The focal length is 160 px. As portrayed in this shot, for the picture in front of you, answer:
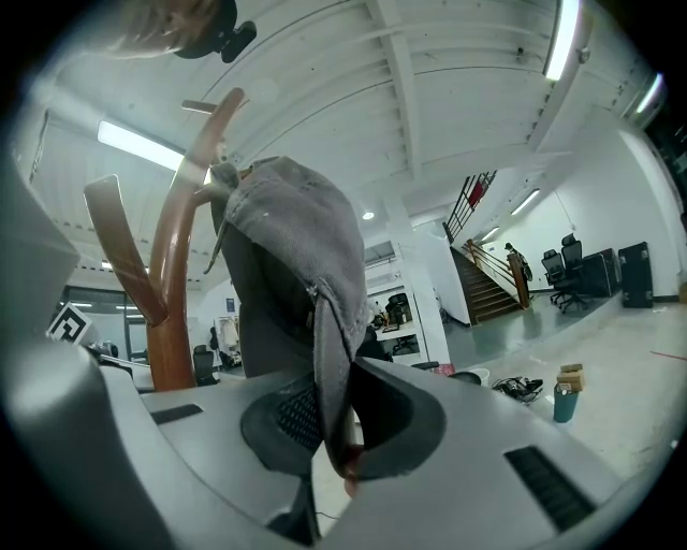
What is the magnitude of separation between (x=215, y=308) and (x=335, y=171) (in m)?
4.97

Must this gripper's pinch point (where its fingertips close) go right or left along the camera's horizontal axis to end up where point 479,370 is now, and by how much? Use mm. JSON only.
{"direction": "right", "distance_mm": 1529}

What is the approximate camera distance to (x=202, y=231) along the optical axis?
6.744ft

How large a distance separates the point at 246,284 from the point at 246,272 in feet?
0.04

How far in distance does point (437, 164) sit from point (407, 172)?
43.5cm

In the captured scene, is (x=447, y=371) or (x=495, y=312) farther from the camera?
(x=495, y=312)

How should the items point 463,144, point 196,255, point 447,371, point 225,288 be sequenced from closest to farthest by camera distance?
point 447,371
point 463,144
point 196,255
point 225,288

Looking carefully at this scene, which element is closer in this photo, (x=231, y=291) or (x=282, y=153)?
(x=282, y=153)

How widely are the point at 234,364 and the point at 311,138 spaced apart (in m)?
5.67

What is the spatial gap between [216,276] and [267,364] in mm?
4758

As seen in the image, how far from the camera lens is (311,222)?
9.8 cm

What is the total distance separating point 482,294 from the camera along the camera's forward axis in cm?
326.2

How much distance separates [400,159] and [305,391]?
237.9 cm

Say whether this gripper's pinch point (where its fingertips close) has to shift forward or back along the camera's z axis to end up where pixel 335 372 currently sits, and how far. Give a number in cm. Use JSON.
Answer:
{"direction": "back", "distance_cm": 2.2}

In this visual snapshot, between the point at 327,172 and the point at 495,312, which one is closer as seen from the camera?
the point at 327,172

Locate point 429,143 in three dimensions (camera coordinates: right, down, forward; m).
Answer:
(0.983, -1.608, 1.475)

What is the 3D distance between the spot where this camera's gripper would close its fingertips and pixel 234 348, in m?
5.65

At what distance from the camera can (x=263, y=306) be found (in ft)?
0.45

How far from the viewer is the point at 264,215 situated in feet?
0.31

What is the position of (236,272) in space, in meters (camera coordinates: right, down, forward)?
(-0.105, -0.006, 0.137)

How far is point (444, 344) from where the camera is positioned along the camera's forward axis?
4.921 ft

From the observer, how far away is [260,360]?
0.425 feet

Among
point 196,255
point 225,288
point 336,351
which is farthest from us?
point 225,288

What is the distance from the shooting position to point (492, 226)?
3601 millimetres

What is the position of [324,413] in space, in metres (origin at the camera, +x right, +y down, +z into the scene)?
(-0.013, 0.076, 0.076)

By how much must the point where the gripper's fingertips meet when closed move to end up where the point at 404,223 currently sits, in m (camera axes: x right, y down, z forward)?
(0.690, -0.706, 1.727)

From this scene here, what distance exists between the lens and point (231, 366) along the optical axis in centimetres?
387.1
